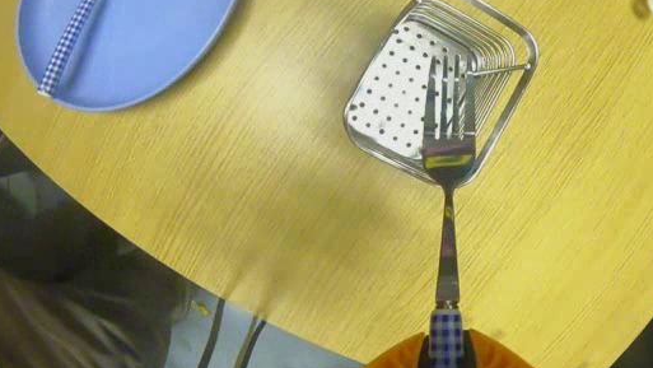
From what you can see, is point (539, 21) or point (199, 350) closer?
point (539, 21)

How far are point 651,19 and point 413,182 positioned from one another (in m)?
0.288

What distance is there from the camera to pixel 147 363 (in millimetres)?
438

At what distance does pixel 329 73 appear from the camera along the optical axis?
11.45 inches

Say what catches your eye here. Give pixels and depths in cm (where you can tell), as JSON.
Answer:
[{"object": "blue plate", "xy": [187, 5], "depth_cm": 27.4}, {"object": "wire cutlery holder", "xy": [395, 84]}, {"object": "fork", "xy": [446, 208]}, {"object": "wooden table", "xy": [262, 208], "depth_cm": 31.0}]

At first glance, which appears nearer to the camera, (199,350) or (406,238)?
(406,238)

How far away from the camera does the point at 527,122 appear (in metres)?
0.296

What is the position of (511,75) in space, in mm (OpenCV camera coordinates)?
(135, -95, 281)

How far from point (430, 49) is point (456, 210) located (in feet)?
0.466

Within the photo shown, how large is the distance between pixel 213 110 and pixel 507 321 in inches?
12.50

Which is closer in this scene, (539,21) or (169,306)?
(539,21)

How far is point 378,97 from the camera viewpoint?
286 millimetres

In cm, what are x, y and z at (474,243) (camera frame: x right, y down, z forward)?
(11.6, 5.6, 31.6)

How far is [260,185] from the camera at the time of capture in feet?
1.005

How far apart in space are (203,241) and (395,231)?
15.0cm

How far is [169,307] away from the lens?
567mm

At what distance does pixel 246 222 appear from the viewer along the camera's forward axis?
311 millimetres

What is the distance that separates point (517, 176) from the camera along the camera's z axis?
0.304 m
